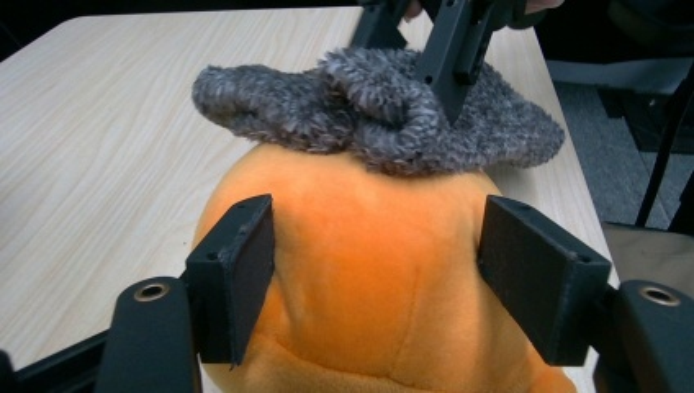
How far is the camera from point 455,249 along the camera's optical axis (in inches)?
3.77

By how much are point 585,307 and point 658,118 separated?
4.815 ft

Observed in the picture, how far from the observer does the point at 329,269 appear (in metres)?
0.09

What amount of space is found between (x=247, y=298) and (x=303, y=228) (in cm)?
2.7

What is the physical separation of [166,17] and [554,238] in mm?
538

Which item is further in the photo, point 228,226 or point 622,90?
point 622,90

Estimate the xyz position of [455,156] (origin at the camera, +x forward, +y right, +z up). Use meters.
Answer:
(0.109, 0.033, 0.012)

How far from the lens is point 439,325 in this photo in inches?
3.56

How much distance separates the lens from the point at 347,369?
0.09 metres

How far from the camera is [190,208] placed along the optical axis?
0.24 m

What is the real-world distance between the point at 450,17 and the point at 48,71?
1.570 feet

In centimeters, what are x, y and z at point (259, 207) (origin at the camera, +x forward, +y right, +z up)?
(9.0, -2.2, -0.3)

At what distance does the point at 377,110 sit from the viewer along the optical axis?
100 millimetres

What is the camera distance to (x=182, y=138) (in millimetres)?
288

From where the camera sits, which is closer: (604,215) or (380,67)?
(380,67)

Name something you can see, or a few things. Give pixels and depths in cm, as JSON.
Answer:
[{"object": "orange plush", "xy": [385, 279], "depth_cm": 9.2}]

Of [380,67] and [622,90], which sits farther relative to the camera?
[622,90]

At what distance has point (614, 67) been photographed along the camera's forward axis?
1186 millimetres
